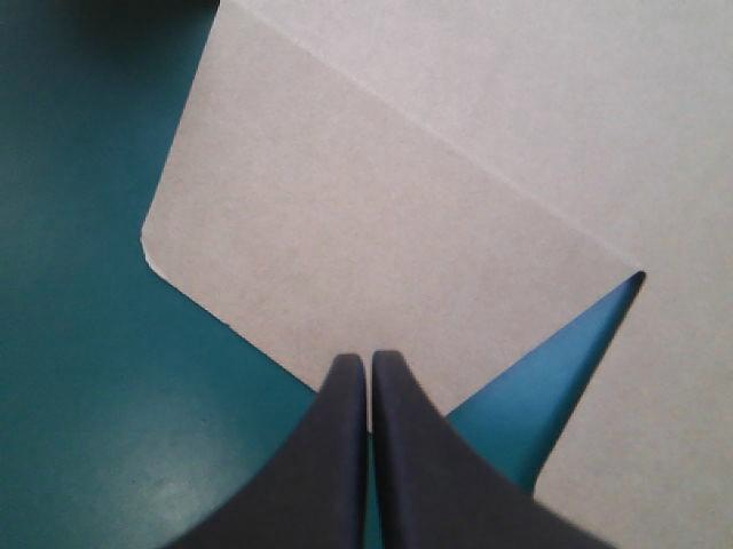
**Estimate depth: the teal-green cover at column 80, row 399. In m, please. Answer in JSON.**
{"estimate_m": 0.187}

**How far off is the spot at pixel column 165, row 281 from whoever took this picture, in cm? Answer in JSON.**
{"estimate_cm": 19.3}

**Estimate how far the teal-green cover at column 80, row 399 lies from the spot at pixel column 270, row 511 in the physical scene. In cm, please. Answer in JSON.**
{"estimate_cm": 14.8}

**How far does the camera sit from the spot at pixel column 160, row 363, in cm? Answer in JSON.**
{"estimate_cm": 18.8}

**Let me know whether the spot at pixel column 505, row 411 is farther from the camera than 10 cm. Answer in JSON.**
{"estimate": true}

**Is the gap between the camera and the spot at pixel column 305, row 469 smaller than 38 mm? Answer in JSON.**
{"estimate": false}

